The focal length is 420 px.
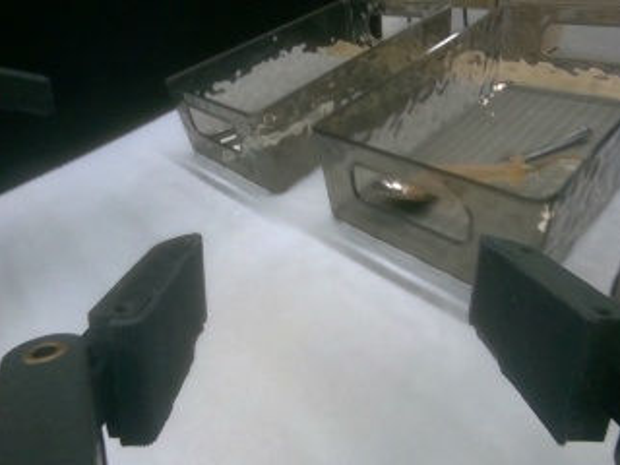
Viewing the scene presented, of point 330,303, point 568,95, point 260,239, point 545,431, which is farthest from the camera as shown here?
point 568,95

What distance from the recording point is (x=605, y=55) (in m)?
0.360

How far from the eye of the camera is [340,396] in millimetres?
217

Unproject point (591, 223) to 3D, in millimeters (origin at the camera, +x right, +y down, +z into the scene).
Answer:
(178, -6, 269)

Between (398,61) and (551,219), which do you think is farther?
(398,61)

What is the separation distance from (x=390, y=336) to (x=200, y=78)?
0.323 m

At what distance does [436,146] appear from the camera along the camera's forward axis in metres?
0.368

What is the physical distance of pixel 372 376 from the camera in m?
0.222

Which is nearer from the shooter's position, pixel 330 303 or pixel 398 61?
pixel 330 303

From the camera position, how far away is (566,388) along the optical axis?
0.069 meters

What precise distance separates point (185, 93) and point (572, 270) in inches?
12.93

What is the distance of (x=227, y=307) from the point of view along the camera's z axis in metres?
0.276

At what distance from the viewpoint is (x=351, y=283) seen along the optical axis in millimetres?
272

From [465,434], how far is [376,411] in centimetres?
4.1

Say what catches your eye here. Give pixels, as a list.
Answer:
- wooden spoon [489,173]

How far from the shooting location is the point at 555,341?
0.235 ft

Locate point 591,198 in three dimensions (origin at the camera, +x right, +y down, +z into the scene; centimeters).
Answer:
(15.9, -1.9, 24.0)

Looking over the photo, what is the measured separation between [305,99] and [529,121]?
199 millimetres
